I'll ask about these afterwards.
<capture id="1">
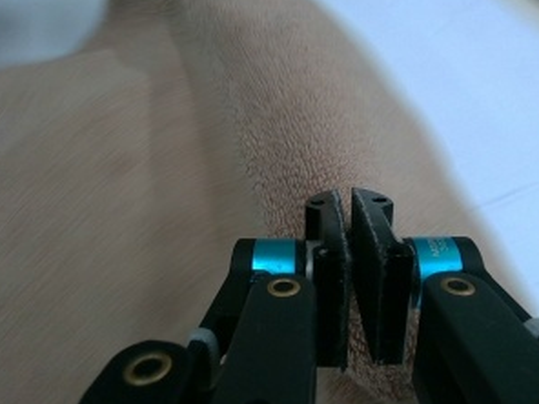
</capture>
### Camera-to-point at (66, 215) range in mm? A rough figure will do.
The camera is 275 millimetres from the point at (66, 215).

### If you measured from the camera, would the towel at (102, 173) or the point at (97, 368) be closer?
The point at (97, 368) is nearer the lens.

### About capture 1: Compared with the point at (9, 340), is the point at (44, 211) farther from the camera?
Yes.

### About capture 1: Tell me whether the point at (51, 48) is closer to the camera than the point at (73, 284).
No.

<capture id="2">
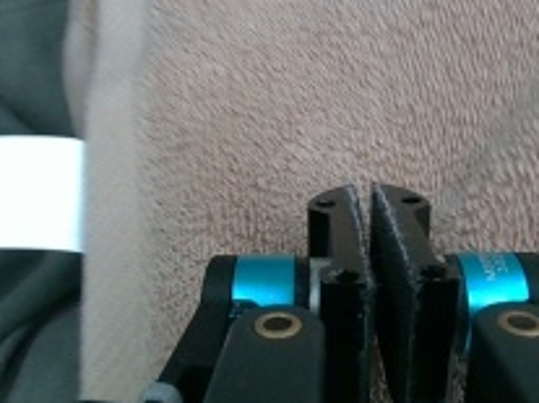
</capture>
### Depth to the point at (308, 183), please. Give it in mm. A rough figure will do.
That's 139 millimetres.

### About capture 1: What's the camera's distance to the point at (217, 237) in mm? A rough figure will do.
259 millimetres or so.

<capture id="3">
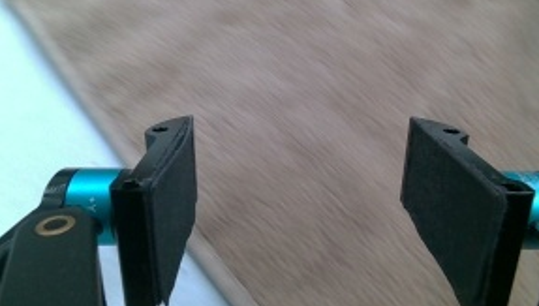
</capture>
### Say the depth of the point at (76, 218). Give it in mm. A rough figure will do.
The camera is 69 millimetres from the point at (76, 218).

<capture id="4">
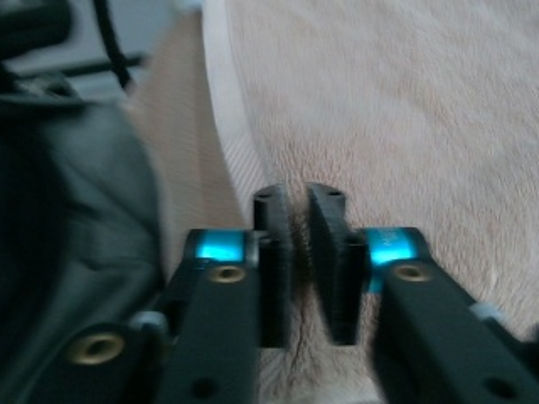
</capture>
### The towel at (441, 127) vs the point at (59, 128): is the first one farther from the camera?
No.

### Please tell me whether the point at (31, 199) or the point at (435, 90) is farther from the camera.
The point at (31, 199), it's more distant.

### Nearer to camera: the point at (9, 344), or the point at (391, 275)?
The point at (391, 275), I think.

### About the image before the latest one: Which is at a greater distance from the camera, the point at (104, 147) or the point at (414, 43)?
The point at (414, 43), it's more distant.

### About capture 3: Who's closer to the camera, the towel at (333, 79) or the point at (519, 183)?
The point at (519, 183) is in front.

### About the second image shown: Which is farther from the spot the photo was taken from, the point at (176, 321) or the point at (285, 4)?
It would be the point at (285, 4).

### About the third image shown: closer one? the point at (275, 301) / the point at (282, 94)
Closer: the point at (275, 301)

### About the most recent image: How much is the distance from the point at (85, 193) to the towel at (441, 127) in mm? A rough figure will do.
Approximately 295 millimetres.

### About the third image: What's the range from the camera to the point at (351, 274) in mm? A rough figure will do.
Looks like 162 millimetres.

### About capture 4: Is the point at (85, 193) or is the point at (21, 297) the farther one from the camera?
The more distant is the point at (85, 193).

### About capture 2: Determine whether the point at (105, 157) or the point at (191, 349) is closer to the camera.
The point at (191, 349).

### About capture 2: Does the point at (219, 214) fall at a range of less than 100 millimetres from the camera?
No.

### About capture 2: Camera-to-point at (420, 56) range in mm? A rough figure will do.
Depth: 154 millimetres.

